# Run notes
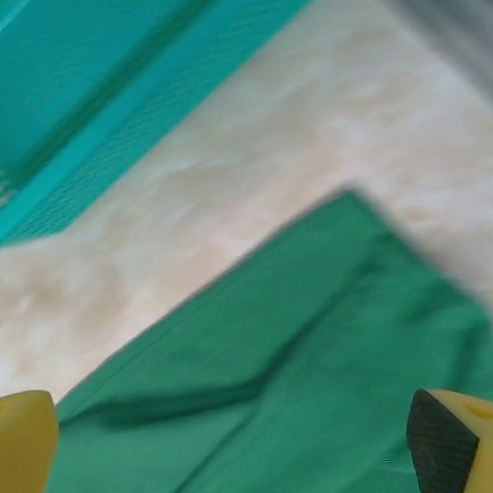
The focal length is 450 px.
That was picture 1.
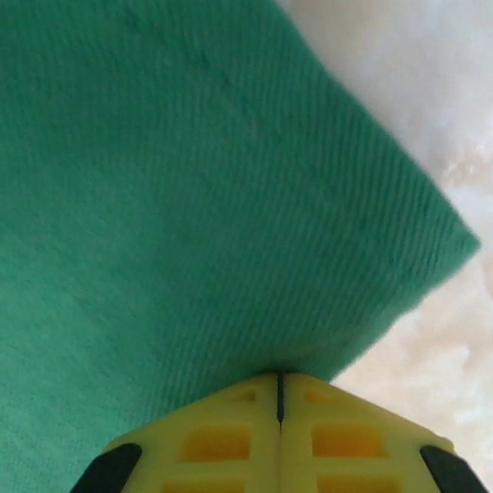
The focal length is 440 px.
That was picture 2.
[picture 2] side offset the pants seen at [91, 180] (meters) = left 0.04
